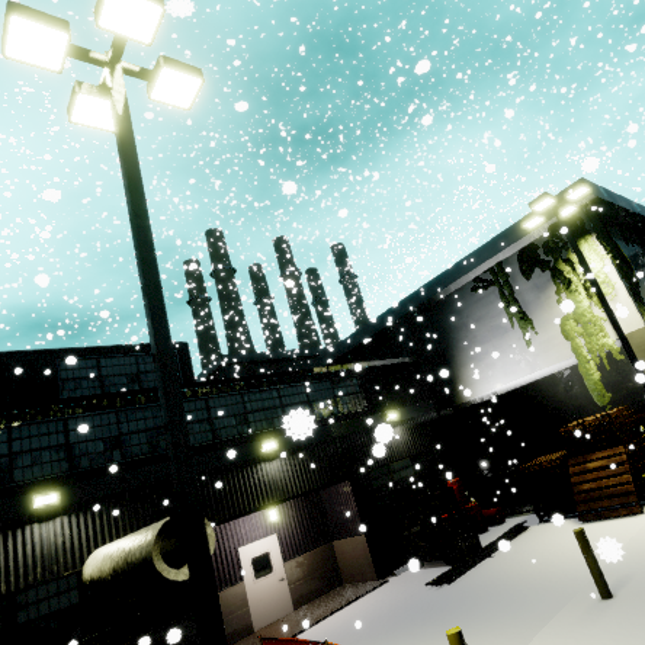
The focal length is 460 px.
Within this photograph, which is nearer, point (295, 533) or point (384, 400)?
point (295, 533)

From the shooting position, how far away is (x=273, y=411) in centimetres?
1694

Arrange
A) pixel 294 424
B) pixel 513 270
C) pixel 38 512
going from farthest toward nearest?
pixel 513 270 > pixel 38 512 > pixel 294 424

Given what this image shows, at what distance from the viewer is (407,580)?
595 inches

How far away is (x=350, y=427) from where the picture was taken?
1831cm

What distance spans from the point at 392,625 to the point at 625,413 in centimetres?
1008

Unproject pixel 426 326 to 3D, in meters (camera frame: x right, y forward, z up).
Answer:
(5.37, 23.22, -0.18)

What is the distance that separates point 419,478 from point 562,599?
1025cm

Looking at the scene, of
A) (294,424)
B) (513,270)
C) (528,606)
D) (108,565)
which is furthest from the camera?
(513,270)

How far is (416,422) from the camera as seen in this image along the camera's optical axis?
66.9ft

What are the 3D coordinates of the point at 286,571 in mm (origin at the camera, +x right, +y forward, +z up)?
(-1127, 16730, -8618)

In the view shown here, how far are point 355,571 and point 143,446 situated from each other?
882 cm

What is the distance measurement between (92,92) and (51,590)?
1103cm

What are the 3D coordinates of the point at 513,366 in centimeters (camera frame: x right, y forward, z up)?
(833, 1943, -192)

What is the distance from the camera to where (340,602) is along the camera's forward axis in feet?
49.8

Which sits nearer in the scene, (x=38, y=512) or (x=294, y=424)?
(x=294, y=424)

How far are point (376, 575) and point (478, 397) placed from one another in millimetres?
9370

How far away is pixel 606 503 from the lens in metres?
13.4

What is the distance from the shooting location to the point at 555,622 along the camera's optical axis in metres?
7.91

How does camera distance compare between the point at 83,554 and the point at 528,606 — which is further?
the point at 83,554

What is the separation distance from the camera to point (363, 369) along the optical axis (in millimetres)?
19986

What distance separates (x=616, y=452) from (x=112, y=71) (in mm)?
15889

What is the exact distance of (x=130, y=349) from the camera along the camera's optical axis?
59.5ft
